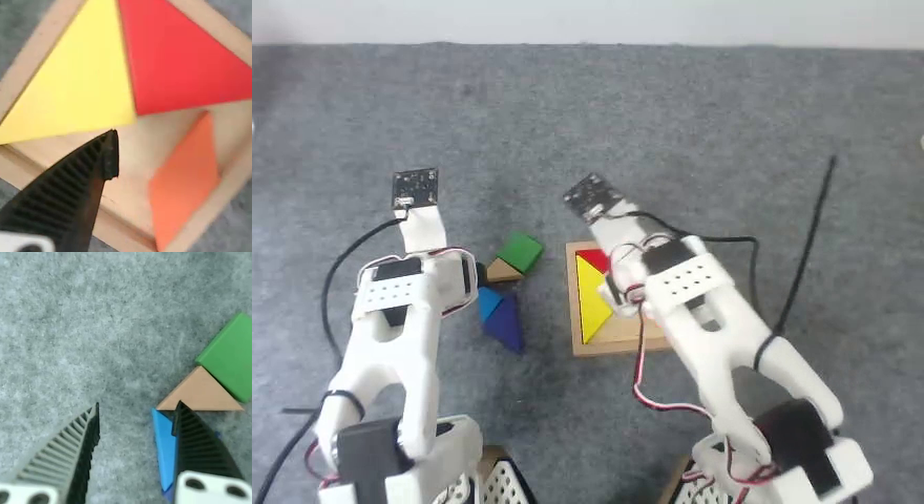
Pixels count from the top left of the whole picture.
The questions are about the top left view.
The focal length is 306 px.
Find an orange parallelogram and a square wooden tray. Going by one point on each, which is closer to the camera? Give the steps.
Orange parallelogram: pixel (183, 187), depth ≈ 16.0 cm
Square wooden tray: pixel (41, 44), depth ≈ 13.9 cm
Compare the depths: 13.9 < 16.0
Closer: square wooden tray
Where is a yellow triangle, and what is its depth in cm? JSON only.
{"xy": [75, 77], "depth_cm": 14.4}
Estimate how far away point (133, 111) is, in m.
0.15
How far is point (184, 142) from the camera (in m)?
0.16
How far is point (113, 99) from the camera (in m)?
0.15
